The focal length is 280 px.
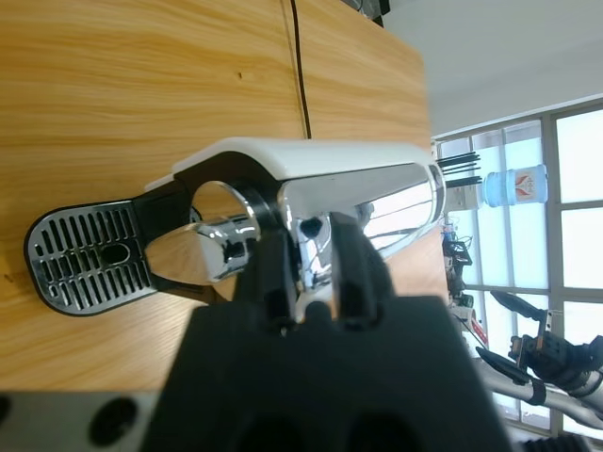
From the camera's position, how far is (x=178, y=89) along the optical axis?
0.966 ft

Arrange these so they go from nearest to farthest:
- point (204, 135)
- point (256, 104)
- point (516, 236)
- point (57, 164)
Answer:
point (57, 164)
point (204, 135)
point (256, 104)
point (516, 236)

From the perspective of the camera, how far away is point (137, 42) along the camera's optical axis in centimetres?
26.4

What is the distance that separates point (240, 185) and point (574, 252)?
2911 millimetres

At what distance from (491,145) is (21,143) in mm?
2830

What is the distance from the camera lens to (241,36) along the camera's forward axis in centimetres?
35.4

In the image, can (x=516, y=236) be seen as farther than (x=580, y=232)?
Yes

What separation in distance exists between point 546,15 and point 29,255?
2747 millimetres

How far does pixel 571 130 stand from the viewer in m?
1.989

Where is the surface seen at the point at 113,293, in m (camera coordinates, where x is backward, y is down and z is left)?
(-0.227, 0.040, 0.158)

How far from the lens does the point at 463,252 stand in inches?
96.28

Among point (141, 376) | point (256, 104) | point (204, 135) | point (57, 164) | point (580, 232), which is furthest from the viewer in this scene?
point (580, 232)

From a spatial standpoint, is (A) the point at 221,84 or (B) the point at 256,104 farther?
(B) the point at 256,104

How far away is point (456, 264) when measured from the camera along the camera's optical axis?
96.55 inches

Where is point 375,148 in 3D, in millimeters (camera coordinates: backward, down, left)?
(-194, -66, -47)

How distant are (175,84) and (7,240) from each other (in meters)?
0.207

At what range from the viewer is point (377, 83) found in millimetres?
622

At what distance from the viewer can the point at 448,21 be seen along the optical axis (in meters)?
2.044

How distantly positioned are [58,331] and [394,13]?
9.684 feet

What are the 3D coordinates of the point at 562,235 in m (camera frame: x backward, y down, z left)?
(-2.161, -0.065, -1.990)

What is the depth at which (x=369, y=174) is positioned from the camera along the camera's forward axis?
0.163 meters

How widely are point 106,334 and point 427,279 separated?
803mm

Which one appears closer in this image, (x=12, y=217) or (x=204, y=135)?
(x=12, y=217)
